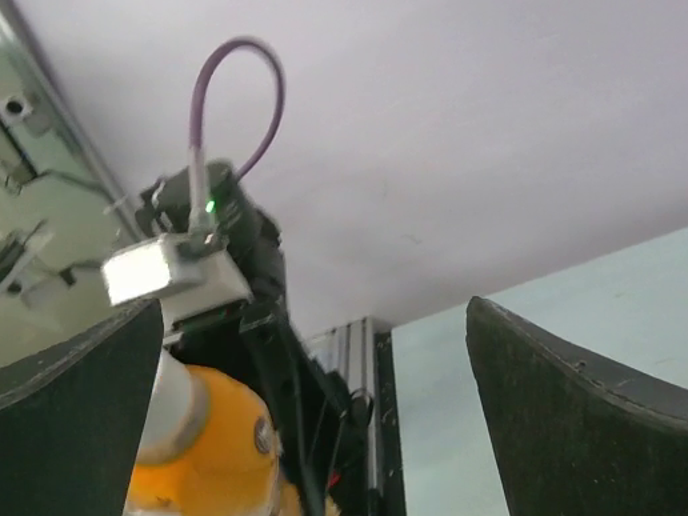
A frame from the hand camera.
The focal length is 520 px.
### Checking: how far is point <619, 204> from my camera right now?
about 83.4 centimetres

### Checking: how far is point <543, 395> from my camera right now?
about 10.0 centimetres

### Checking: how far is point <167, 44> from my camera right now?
about 75.9 centimetres

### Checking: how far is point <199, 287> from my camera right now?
about 28.1 centimetres

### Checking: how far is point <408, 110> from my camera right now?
about 78.7 centimetres

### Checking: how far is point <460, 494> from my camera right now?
about 56.2 centimetres

